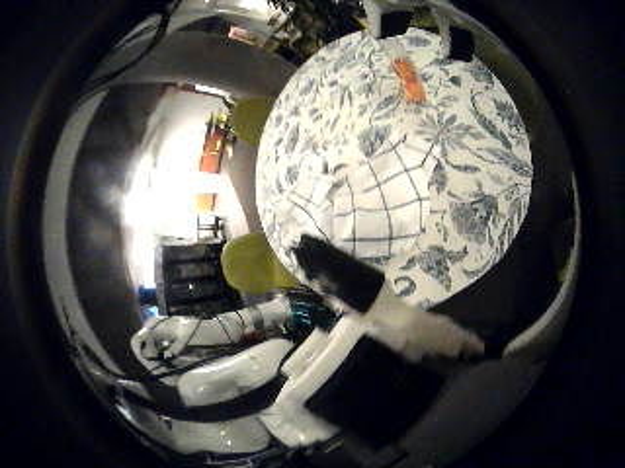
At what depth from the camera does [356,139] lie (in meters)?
0.30

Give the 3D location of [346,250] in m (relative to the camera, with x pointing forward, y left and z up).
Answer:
(0.224, -0.054, -0.030)

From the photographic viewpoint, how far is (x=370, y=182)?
0.863 feet

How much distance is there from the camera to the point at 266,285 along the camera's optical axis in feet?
3.52

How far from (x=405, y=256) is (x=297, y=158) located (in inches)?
16.08

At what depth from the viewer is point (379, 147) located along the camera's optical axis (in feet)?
0.86

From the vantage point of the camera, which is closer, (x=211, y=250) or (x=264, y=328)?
(x=264, y=328)

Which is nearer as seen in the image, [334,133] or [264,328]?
[334,133]

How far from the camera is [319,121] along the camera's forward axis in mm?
375

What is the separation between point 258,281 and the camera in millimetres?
1033

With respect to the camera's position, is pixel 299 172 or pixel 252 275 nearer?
pixel 299 172

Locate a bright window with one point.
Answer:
(147, 203)

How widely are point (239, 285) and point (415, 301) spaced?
1.04 m

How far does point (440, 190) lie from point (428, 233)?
0.247 ft

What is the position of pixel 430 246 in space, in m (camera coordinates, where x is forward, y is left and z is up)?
(0.206, -0.200, -0.026)

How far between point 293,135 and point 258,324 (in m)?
0.72

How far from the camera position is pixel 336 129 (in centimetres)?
33.3

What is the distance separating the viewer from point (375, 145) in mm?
266
